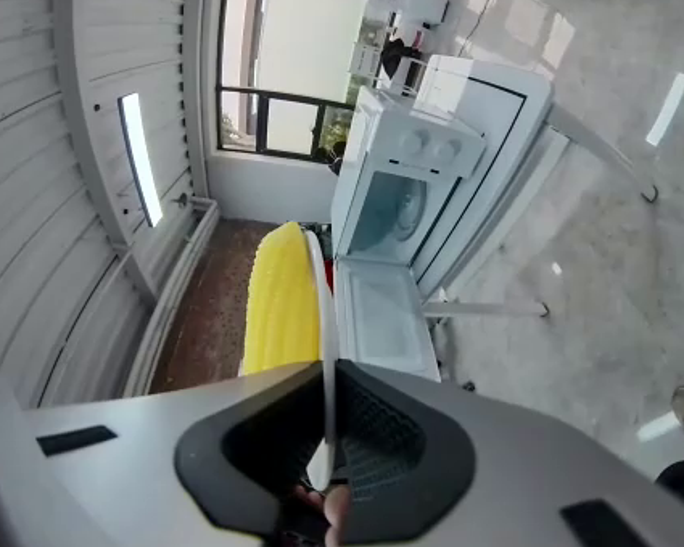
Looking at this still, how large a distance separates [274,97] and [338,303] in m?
3.40

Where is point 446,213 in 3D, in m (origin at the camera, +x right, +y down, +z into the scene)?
(0.273, -0.153, 0.592)

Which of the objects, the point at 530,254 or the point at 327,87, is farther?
the point at 327,87

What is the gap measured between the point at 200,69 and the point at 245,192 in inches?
74.37

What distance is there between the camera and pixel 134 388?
175.6 cm

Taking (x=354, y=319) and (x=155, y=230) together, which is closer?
(x=354, y=319)

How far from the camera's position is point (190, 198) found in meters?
3.35

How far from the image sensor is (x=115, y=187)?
64.34 inches

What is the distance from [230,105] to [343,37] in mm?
1822

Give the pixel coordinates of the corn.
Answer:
(282, 304)

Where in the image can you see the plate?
(325,304)

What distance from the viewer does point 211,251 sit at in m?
3.40

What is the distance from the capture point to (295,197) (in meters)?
3.69

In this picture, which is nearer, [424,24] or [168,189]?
[424,24]

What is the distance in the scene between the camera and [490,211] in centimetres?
48.3

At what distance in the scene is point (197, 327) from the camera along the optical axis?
2.65 meters

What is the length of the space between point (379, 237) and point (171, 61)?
10.410ft

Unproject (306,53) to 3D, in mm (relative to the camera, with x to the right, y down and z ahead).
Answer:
(-457, -2820, 2396)

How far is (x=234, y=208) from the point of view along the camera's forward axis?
12.390ft
